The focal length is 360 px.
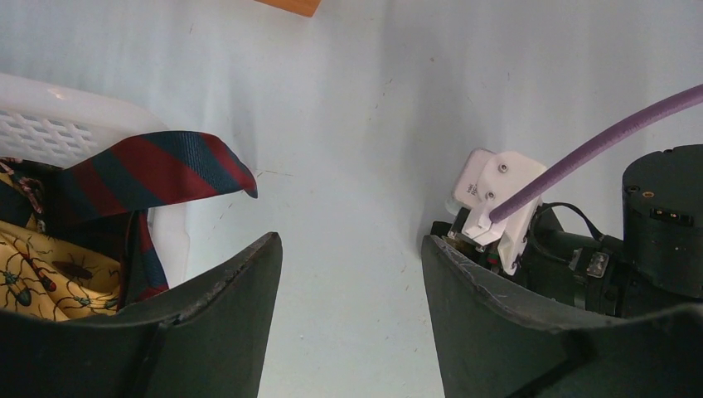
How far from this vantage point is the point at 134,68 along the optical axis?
26.6 centimetres

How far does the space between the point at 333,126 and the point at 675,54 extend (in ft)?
1.895

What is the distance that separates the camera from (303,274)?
0.311 meters

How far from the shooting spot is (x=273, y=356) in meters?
0.299

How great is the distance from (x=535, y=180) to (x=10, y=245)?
284mm

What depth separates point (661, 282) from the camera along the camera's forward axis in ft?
0.599

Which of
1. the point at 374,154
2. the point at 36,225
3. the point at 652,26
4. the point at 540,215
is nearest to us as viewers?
the point at 36,225

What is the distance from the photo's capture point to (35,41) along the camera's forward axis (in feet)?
0.800

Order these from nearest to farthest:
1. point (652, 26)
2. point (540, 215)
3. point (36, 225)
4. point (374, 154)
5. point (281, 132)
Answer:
1. point (36, 225)
2. point (540, 215)
3. point (281, 132)
4. point (374, 154)
5. point (652, 26)

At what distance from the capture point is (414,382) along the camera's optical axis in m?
0.349

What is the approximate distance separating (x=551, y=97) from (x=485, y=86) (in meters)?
0.105

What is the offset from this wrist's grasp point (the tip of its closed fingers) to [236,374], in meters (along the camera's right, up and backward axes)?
(-0.029, -0.029, 0.054)

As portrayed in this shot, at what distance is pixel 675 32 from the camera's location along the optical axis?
0.544 metres

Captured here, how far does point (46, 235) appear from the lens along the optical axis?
0.207 m

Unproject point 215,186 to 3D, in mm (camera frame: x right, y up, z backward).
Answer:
(-76, 7, -194)

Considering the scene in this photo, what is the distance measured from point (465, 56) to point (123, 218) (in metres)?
0.356

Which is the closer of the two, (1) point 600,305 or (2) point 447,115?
(1) point 600,305

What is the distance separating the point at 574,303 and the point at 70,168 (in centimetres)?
32.8

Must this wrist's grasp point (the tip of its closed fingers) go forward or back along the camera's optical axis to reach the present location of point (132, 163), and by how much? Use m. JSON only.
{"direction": "forward", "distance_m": 0.030}

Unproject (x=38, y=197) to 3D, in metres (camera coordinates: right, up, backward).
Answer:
(-0.185, 0.001, -0.206)

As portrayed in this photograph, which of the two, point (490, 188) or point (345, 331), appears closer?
point (490, 188)

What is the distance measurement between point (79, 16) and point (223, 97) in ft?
0.358

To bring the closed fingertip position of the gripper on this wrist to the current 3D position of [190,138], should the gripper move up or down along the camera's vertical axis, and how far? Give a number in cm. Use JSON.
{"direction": "up", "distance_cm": 5.0}

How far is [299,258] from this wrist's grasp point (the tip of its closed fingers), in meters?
0.170

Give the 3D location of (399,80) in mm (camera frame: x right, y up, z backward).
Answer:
(45, 119, -355)

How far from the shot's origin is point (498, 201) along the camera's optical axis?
0.209m
